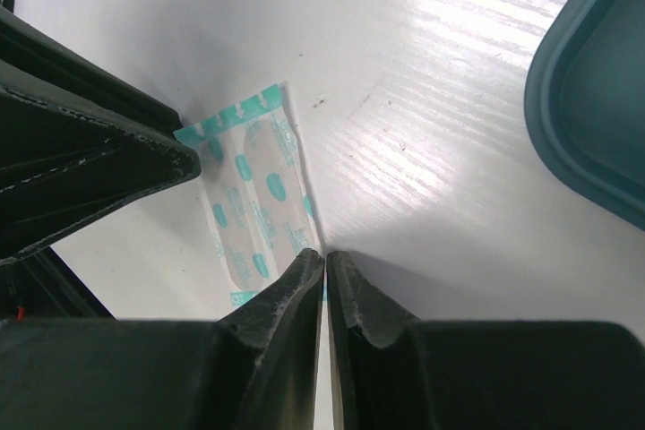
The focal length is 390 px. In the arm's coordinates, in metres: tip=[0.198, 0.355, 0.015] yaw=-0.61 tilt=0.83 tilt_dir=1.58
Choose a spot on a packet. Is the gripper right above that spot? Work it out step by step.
Packet: at (255, 201)
Where the gripper would land: (325, 260)
Error right in the image ≈ -0.040 m
Error up in the image ≈ 0.019 m
Image right, in the arm's axes = (cos(yaw), sin(yaw)) = (cos(-0.61), sin(-0.61)) = (0.820, -0.573)
Image up, in the arm's axes = (-sin(yaw), cos(yaw)) = (0.573, 0.820)
Move = error right · image right + error up · image up = -0.040 · (0.820, -0.573) + 0.019 · (0.573, 0.820) = (-0.022, 0.038) m
New position = tip + move = (0.198, 0.355) + (-0.022, 0.038) = (0.176, 0.393) m
Distance to move = √((-0.022)² + 0.038²) = 0.044 m
Lined up (within 0.02 m)? 0.044 ≥ 0.02, so no
